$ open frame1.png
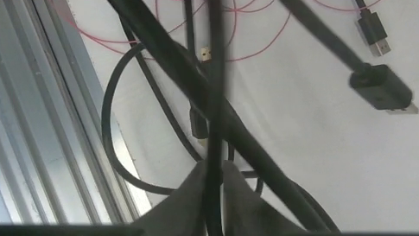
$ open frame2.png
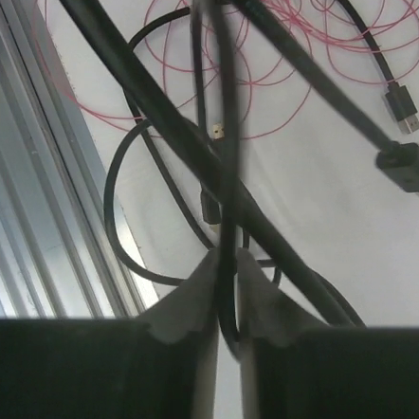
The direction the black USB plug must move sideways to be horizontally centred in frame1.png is left.
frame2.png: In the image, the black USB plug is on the right.
